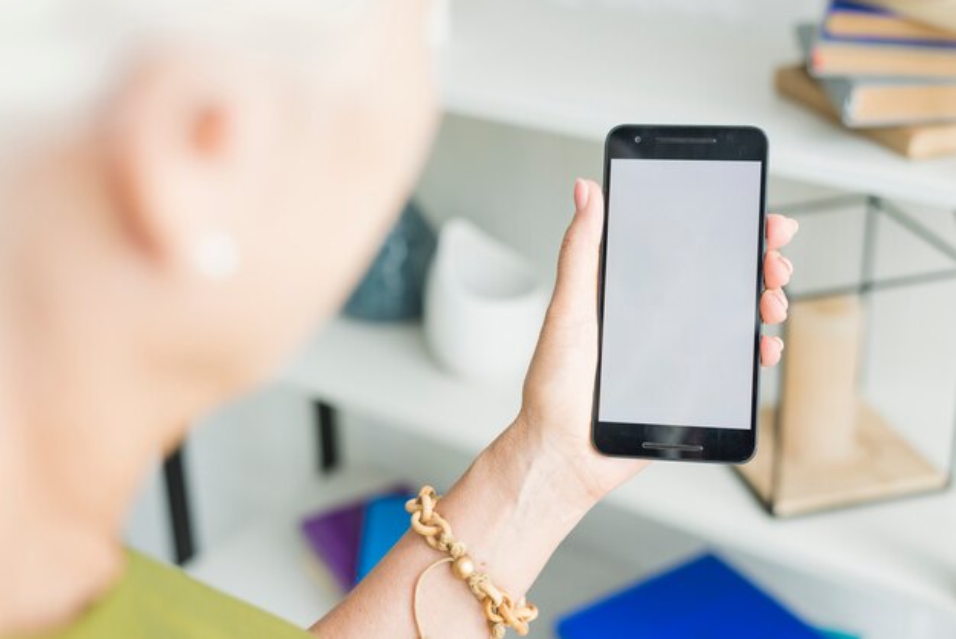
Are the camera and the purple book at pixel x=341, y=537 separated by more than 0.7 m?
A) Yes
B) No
A
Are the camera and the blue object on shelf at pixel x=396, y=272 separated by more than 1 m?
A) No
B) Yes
B
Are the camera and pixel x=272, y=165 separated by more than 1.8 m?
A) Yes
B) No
B
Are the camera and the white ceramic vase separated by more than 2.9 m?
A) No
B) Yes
A
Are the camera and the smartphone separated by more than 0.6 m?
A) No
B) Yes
B
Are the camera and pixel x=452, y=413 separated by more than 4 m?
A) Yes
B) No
B
